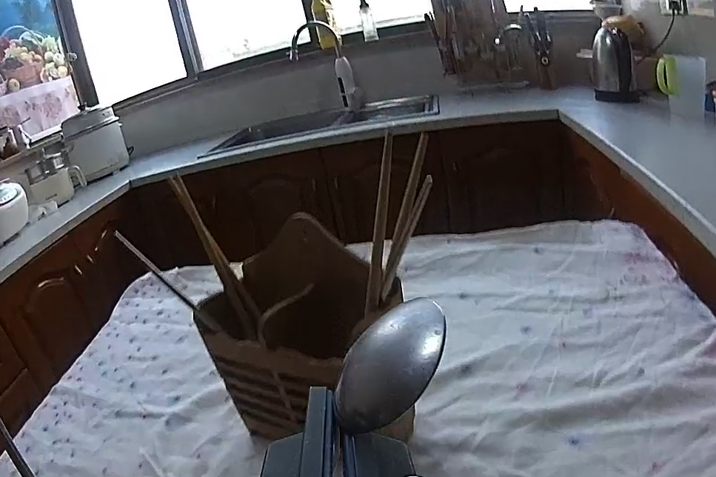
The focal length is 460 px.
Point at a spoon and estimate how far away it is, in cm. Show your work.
Location: (392, 360)
Edges: (340, 425), (439, 307)
Size in pixels = sqrt((439 - 340)**2 + (425 - 307)**2) = 154 px
True size ~ 3.7 cm
Depth = focal length * true size / size in pixels = 460 * 3.7 / 154 = 11.1 cm
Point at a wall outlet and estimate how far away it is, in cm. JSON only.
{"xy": [672, 2], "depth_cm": 99.5}
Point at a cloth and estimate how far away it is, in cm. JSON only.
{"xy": [589, 393], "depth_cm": 34.2}
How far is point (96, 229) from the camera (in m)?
1.36
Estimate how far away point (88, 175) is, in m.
1.69
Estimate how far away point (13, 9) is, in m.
1.53
